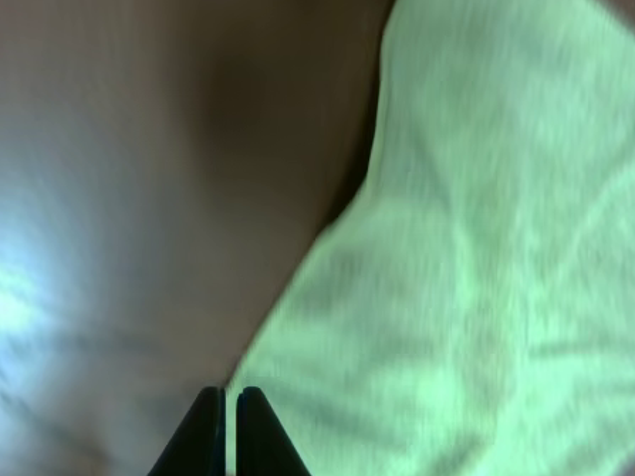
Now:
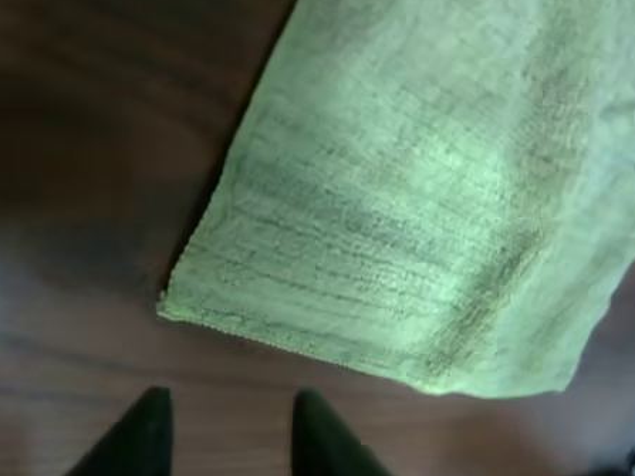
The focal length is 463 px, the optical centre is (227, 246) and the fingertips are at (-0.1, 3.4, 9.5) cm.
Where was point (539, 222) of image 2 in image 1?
[481, 430]
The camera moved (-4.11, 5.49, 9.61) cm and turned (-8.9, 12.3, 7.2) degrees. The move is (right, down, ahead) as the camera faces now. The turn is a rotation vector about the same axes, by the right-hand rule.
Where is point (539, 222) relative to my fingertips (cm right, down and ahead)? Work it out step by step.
Match in image 1: (481, 430)
Lens distortion: small
With the camera's turn undone = (481, 430) rotated by (8.9, -12.3, -7.2) degrees = (370, 316)
Parallax in x = 370 - 539 = -169 px
Pixels from centre = 370 - 227 = 143 px
Depth = (focal length * move right - pixels from centre * move ahead) / parallax = (463 * (-4.11) - 143 * 9.61) / (-169) = (-1902.93 - 1374.23) / (-169) = -3277.16 / (-169) = 19.4 cm
Right of the camera = (x - centre x) * depth / focal length = (539 - 227) * 19.4 / 463 = 13.1 cm
Down from the camera = (y - centre y) * depth / focal length = (222 - 246) * 19.4 / 463 = -1.0 cm
From the fingertips = (right, down, depth) - fingertips = (13.1, -1.0, 19.4) - (-0.1, 3.4, 9.5) = (13.2, -4.4, 9.9) cm
Would closing now pinch that exact spot? no
